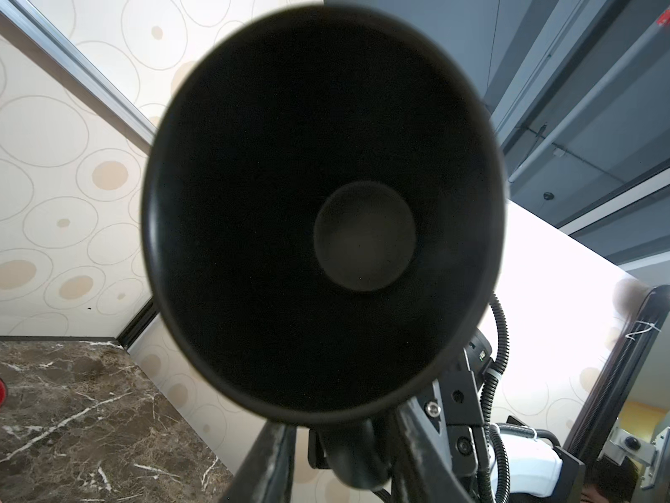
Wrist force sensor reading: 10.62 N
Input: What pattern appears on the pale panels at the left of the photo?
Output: The pale panels bear outlined circles and ovals, some with beige centres.
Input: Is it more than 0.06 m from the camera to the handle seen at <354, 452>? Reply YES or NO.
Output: YES.
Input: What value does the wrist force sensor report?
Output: 10.62 N
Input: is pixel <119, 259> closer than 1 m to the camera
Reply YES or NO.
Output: YES.
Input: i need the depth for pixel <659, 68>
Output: Approximately 1.829 m.
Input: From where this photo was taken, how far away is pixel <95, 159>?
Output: Approximately 0.500 m.
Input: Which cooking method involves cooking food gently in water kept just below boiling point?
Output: Simmering or poaching
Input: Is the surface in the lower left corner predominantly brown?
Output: Yes, it is.
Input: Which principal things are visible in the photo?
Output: A black round container, gripper fingers, a ribbed cable, patterned panels and a marbled surface
